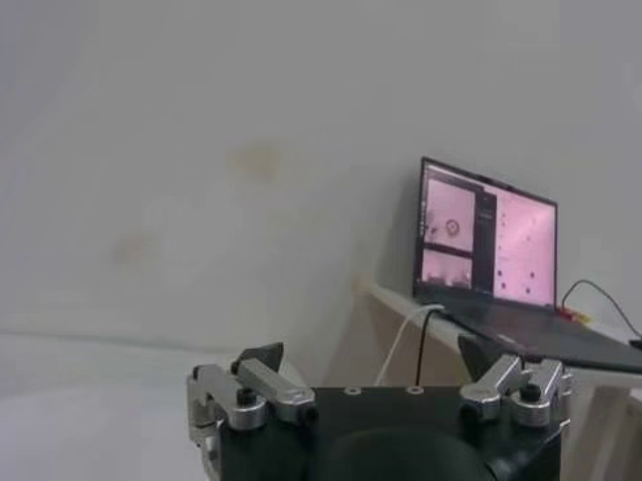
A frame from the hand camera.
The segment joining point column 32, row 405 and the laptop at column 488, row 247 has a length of 0.72 m.
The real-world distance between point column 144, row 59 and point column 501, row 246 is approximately 0.69 m.
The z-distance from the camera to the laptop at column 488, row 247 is 0.81 m.
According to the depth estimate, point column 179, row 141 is 0.68 m from the camera.
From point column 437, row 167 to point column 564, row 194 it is 0.37 m.
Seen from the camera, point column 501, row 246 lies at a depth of 0.82 m.
